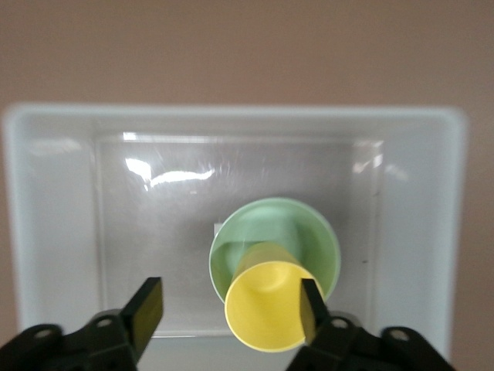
<question>is it lined up with the yellow cup within 4 cm or not</question>
<answer>No</answer>
<question>Measured only along the gripper's pointing direction, how far away from the fingertips is the yellow cup?</question>
<answer>14.0 cm forward.</answer>
